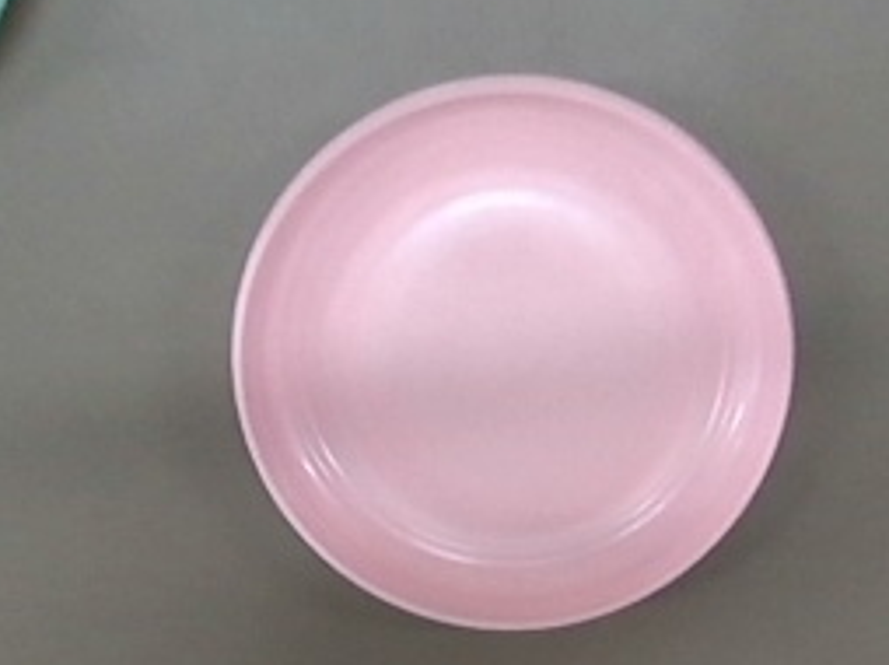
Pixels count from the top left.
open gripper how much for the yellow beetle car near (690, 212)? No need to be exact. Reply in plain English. I can't see the yellow beetle car here.
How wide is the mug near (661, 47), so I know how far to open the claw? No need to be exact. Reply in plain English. I can't see the mug here.
Locate the pink plate with one point. (512, 351)
